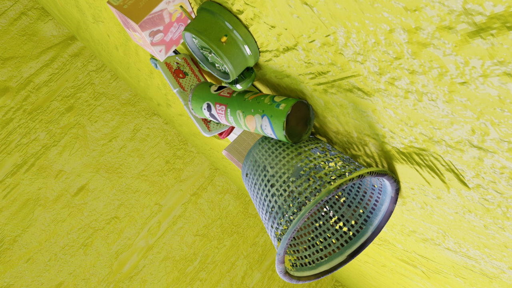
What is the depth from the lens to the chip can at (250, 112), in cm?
62.3
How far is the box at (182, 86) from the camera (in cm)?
80.2
